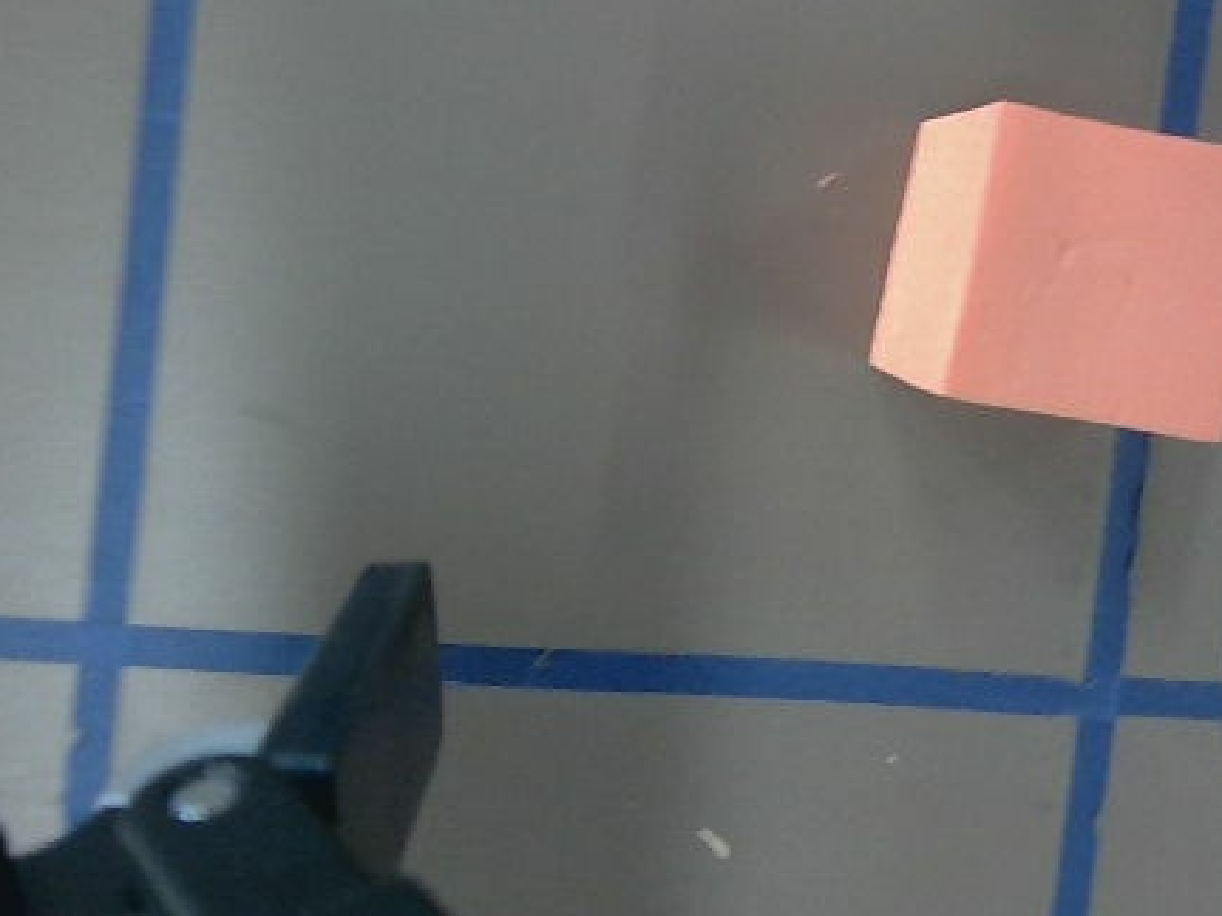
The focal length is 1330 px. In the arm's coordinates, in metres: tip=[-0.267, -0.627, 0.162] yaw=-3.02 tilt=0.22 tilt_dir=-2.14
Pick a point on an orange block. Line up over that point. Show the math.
Orange block: at (1073, 267)
Going straight down, the gripper lands at: (703, 418)
Offset right in the picture: about 0.068 m
Offset up in the picture: about 0.037 m
Picture right, in the arm's axes = (cos(yaw), sin(yaw)) = (cos(-3.02), sin(-3.02)) = (-0.993, -0.121)
Picture up, in the arm's axes = (-sin(yaw), cos(yaw)) = (0.121, -0.993)
Move = offset right * picture right + offset up * picture up = 0.068 * (-0.993, -0.121) + 0.037 * (0.121, -0.993) = (-0.063, -0.045) m
New position = tip + move = (-0.267, -0.627) + (-0.063, -0.045) = (-0.330, -0.672) m
Length of the move = sqrt((-0.063)^2 + (-0.045)^2) = 0.077 m
Lined up to begin with (within 0.02 m)? 0.077 >= 0.02, so no
